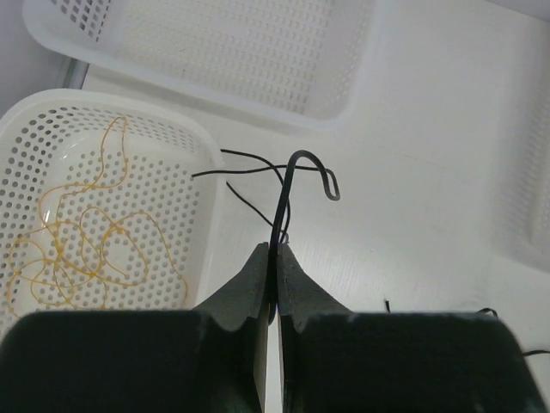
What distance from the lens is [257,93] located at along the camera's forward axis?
445 millimetres

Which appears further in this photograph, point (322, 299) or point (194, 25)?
point (194, 25)

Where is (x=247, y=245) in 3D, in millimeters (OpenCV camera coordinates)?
(-38, 44, 442)

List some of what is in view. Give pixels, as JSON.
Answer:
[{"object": "black cable", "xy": [286, 193]}]

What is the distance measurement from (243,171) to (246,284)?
359 mm

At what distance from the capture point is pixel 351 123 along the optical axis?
462mm

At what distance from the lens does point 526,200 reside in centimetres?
48.0

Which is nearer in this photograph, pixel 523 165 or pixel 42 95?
pixel 42 95

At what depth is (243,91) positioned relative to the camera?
1.456ft

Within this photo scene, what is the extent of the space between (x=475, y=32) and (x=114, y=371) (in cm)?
61.2

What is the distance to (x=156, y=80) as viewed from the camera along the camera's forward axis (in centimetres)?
34.0

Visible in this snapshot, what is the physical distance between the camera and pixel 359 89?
1.173 ft

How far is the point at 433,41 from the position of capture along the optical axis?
0.48 metres

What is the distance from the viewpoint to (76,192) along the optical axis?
41.8 centimetres

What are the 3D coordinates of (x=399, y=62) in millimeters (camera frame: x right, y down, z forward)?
(173, -211, 473)

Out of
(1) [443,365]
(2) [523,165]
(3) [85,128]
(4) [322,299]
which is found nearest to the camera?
(1) [443,365]

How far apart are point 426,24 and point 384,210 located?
276mm

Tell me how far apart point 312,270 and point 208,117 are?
24.5 centimetres
